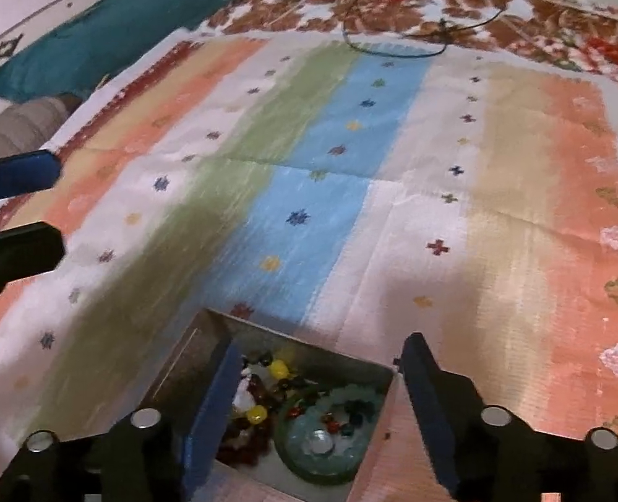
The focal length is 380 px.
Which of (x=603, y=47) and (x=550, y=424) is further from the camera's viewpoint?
(x=603, y=47)

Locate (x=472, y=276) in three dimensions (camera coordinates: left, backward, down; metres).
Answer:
(-0.139, -0.303, 0.022)

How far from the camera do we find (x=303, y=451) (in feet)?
0.776

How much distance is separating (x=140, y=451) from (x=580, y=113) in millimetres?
623

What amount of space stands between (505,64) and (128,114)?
26.62 inches

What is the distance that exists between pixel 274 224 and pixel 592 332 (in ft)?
1.036

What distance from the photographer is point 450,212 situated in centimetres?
35.0

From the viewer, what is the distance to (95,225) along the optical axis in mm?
422

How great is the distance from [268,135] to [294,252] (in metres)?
0.203

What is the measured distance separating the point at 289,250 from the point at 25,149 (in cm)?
59.7

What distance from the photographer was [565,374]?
234mm

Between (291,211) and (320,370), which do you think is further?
(291,211)

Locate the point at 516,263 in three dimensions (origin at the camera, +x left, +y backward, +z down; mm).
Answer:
(-183, -302, 11)

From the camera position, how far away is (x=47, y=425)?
25.8 centimetres

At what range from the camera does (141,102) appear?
0.631 meters

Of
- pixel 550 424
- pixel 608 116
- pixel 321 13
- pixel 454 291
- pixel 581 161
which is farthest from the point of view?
pixel 321 13

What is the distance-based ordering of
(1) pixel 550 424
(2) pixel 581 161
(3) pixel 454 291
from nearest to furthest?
(1) pixel 550 424, (3) pixel 454 291, (2) pixel 581 161

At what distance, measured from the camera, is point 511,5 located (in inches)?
24.16

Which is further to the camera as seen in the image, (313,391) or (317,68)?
(317,68)

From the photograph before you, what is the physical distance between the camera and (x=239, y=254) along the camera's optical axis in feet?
1.187

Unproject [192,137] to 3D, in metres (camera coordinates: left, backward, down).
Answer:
(0.167, -0.510, -0.161)

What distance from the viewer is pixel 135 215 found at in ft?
1.378

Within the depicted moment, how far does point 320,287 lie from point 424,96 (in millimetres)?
339
